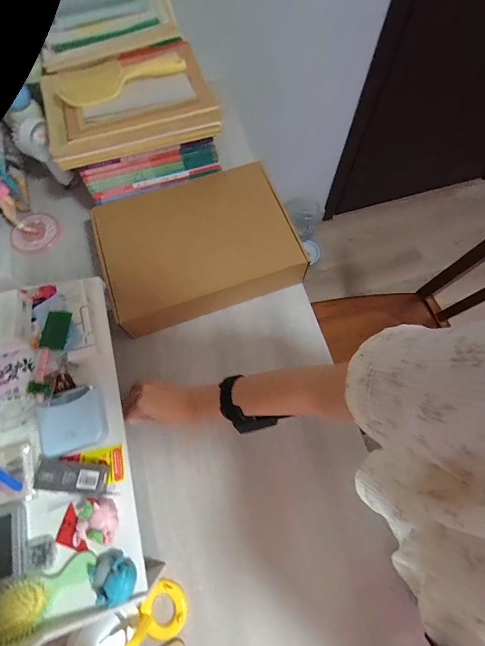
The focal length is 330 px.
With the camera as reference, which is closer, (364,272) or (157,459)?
(157,459)

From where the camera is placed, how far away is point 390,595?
0.498 meters

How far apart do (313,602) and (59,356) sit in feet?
1.749

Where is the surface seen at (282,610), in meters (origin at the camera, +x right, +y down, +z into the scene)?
(0.060, 0.434, 0.495)

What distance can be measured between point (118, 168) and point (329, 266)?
3.534 ft

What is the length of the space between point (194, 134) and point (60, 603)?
2.390 feet

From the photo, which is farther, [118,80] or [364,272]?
[364,272]

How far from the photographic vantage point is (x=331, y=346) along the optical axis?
37.06 inches

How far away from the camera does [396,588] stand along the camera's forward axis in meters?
0.499

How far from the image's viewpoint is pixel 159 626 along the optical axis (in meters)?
0.475

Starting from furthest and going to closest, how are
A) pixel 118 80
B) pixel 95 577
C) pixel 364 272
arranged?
pixel 364 272 → pixel 118 80 → pixel 95 577

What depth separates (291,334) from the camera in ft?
2.066

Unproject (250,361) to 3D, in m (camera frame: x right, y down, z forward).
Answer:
(0.015, 0.073, 0.630)

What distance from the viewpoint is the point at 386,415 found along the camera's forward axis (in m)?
0.283

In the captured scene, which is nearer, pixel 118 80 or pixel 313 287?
pixel 118 80

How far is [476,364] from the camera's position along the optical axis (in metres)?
0.199

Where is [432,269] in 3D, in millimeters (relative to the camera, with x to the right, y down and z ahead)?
(835, -236, 1440)

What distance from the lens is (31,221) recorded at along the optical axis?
72.4 centimetres

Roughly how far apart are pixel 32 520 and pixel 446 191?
1.939 meters

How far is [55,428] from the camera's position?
0.447 meters

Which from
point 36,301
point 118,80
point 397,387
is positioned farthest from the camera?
point 118,80

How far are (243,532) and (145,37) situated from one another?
0.913 m

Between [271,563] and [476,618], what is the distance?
0.342 meters
